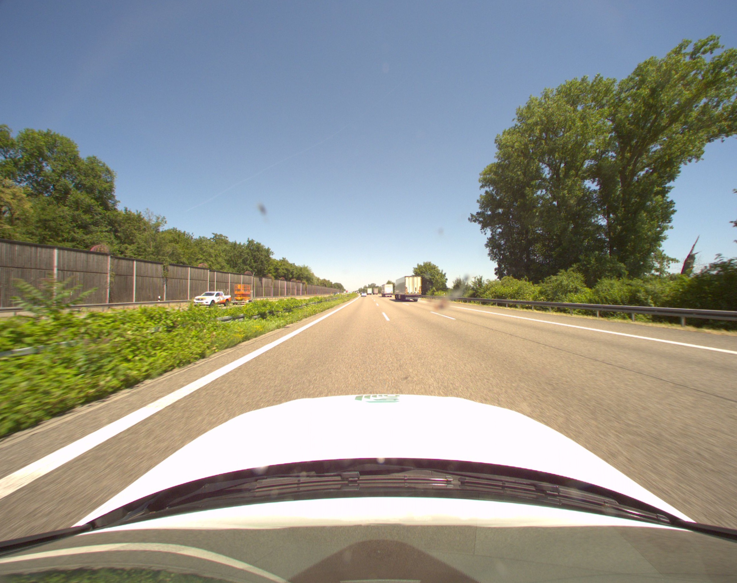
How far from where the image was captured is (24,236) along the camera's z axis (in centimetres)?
2872

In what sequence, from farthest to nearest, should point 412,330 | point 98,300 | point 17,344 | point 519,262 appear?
point 519,262, point 98,300, point 412,330, point 17,344

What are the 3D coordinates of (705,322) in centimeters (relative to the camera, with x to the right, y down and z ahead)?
(1488, 143, 1236)

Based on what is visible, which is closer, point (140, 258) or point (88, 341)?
point (88, 341)

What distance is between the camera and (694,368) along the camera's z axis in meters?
5.13

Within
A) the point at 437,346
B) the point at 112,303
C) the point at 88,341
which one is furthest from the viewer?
the point at 112,303

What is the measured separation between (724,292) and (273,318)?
69.0ft

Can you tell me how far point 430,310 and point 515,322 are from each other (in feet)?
29.8

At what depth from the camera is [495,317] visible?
51.1 feet

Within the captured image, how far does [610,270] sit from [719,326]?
109 feet

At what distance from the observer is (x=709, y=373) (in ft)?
15.9

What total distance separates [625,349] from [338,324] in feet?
33.1

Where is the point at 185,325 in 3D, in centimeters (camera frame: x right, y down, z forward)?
(-497, 94, 729)

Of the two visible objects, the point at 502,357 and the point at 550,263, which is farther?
the point at 550,263

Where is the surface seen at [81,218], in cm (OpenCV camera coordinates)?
(-3826, -925, 3612)

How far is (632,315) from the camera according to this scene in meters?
15.3

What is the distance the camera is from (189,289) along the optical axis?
1521 inches

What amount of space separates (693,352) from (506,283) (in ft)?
86.5

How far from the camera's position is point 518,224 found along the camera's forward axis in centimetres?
5766

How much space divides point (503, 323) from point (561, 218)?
39409 mm

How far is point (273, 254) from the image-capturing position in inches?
2823

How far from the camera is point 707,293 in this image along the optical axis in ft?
41.3
